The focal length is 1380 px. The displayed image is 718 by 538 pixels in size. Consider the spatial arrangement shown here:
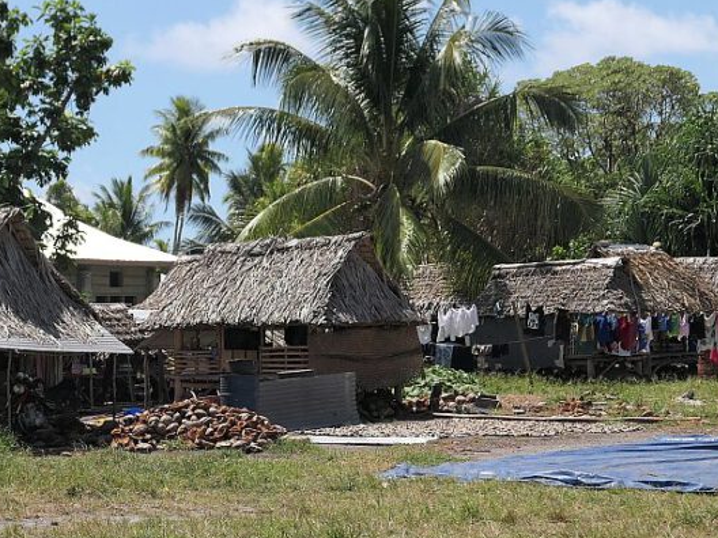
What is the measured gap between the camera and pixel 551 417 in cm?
2097

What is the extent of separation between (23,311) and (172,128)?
120 ft

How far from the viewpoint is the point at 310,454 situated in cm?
1626

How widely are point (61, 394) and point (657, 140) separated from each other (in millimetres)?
32601

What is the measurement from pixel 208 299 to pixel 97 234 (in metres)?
17.9

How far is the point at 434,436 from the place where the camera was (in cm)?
1853

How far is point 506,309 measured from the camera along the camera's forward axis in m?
30.7

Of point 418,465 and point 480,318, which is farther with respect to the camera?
point 480,318

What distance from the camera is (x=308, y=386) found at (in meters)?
20.6

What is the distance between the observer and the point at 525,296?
30.6 metres

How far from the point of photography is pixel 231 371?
23.3 meters

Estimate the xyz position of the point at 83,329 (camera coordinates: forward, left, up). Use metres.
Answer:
(19.99, 3.96, -0.87)

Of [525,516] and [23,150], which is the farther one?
[23,150]

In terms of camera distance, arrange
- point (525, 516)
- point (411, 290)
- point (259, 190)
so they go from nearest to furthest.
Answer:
point (525, 516)
point (411, 290)
point (259, 190)

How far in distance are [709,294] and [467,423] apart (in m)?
13.9

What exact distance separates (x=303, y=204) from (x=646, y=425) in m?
11.6

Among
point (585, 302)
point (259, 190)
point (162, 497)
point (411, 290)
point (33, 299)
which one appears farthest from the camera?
point (259, 190)

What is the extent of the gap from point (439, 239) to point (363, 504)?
19637 millimetres

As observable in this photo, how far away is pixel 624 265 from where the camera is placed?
30450 mm

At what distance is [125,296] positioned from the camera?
4454 cm

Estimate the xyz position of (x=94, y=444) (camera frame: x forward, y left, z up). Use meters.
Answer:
(17.98, 3.41, -2.27)

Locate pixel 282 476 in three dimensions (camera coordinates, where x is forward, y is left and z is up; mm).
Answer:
(13914, 767, -2072)

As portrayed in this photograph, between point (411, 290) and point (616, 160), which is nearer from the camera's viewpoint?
point (411, 290)
